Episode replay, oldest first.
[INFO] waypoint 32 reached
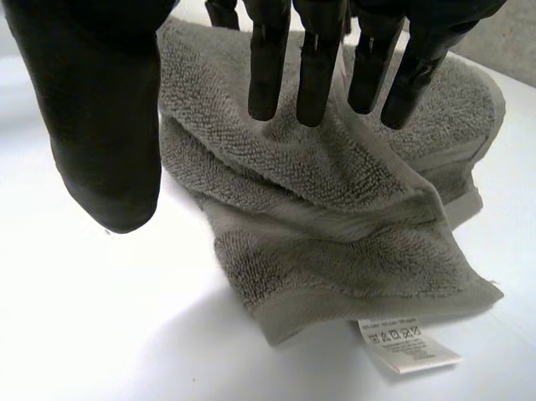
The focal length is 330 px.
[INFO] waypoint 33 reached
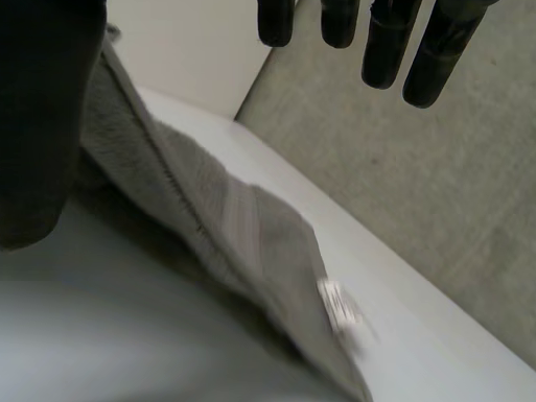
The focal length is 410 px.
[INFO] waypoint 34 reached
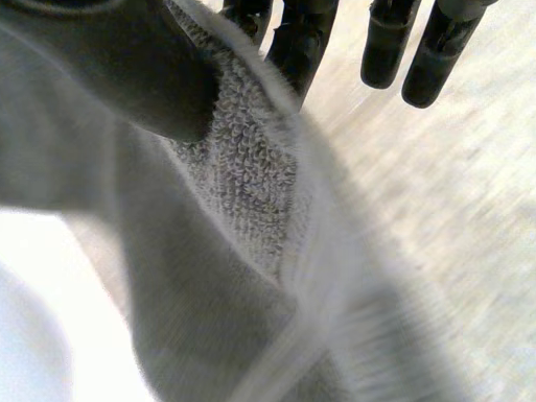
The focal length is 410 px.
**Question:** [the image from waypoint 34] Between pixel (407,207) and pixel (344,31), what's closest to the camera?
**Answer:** pixel (407,207)

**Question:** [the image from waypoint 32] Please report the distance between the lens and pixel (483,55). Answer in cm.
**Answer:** 61.7

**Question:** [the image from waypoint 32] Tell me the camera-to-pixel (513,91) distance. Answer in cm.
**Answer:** 55.8

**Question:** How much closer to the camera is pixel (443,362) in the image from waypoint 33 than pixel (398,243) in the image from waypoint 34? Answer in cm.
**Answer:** 13.8

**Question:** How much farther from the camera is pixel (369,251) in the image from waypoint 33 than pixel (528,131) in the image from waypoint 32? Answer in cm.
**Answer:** 12.9

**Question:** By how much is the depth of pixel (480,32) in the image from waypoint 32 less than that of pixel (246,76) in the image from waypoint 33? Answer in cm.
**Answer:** 28.9

